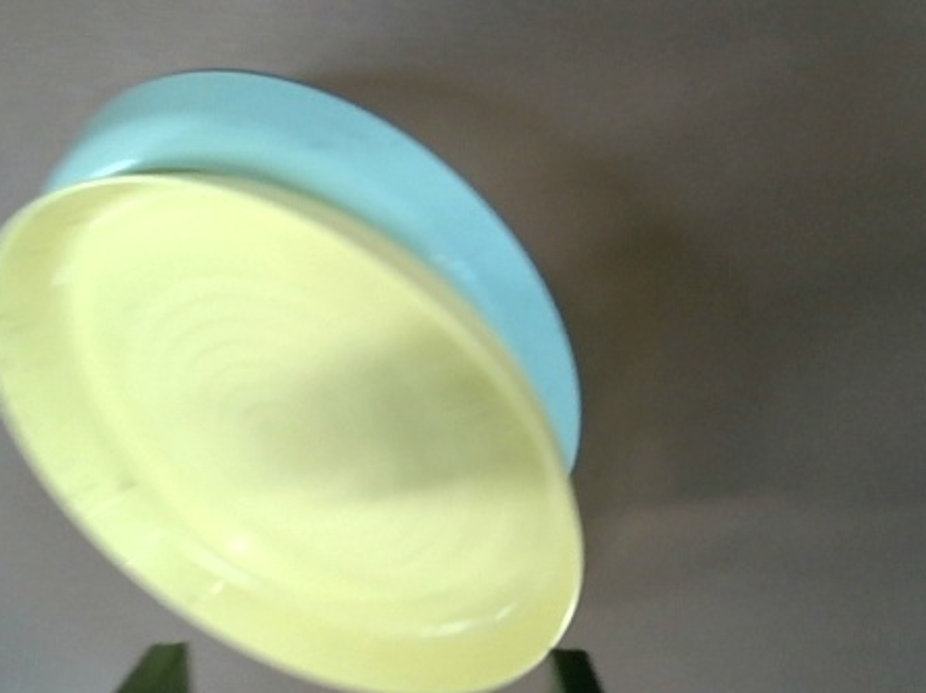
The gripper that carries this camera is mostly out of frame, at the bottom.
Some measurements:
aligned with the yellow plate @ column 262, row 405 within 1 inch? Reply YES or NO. NO
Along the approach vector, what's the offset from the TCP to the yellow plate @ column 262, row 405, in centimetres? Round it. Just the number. 9
